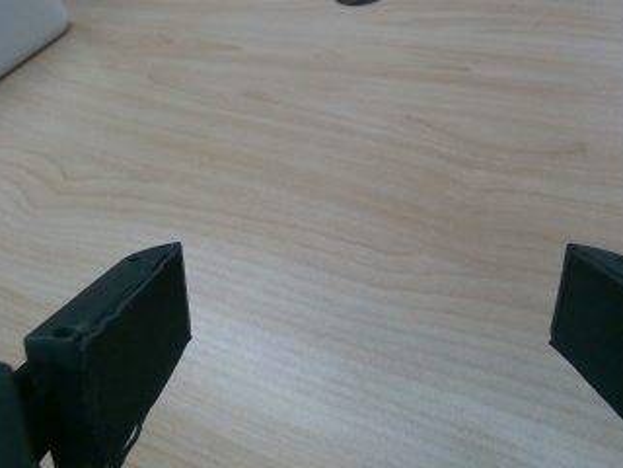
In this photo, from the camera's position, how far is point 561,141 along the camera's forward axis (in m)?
0.222

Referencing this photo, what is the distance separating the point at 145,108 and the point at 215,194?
0.114 meters

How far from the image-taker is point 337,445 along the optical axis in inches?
6.04

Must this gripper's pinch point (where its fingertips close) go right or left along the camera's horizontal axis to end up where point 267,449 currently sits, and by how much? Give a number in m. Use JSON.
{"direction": "left", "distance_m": 0.030}

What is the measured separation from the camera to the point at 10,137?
0.316m

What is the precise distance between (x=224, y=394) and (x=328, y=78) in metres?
0.216

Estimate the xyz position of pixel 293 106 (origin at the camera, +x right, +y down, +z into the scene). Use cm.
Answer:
(-1.2, -8.4, 28.1)

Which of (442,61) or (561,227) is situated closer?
(561,227)

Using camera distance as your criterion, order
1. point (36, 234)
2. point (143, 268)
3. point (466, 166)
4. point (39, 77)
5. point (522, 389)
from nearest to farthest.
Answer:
point (143, 268)
point (522, 389)
point (466, 166)
point (36, 234)
point (39, 77)

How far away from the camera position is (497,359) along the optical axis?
0.527ft

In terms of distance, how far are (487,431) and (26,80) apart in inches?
16.64

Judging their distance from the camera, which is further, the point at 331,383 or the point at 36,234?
the point at 36,234

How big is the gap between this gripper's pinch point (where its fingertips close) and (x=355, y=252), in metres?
0.091

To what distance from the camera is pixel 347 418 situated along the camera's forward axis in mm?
158

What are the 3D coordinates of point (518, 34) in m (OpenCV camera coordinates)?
(0.146, -0.140, 0.289)

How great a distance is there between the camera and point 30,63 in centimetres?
38.4

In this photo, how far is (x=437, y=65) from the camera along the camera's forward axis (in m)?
0.282

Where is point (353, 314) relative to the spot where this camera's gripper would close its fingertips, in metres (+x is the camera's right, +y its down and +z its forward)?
(0.004, 0.029, 0.072)

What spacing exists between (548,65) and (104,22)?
393 millimetres

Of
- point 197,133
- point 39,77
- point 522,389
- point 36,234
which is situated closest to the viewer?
point 522,389

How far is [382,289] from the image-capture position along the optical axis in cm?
18.8

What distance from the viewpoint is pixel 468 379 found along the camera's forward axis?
0.520 ft

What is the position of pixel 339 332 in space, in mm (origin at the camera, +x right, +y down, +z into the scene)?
(12, 42, 180)

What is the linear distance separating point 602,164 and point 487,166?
0.184 feet

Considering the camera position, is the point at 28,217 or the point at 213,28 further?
the point at 213,28

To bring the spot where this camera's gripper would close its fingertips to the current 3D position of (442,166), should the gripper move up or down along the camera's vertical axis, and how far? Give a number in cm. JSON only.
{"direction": "up", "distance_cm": 4.3}

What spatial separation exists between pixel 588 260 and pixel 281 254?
0.148m
